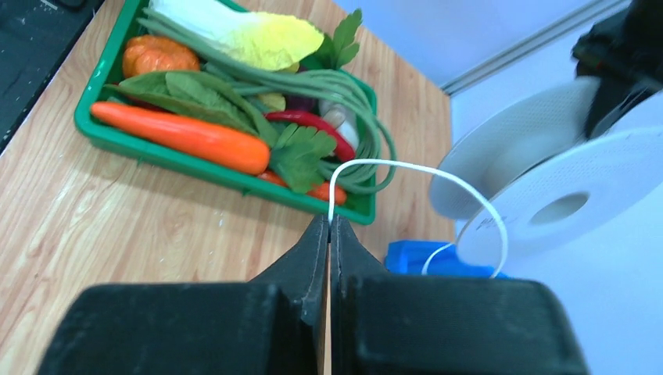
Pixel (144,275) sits 34.5 cm from the camera.
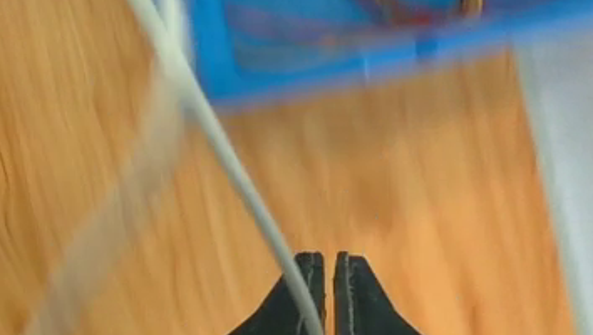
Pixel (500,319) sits 46.0 cm from the camera.
